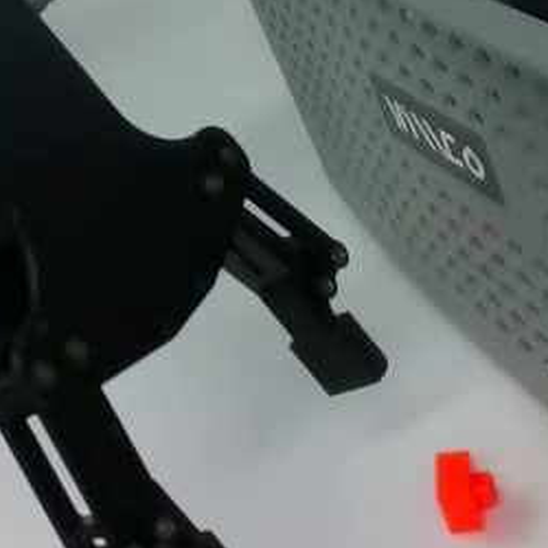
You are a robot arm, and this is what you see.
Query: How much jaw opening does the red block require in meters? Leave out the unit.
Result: 0.016
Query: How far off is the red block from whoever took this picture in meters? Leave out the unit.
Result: 0.361
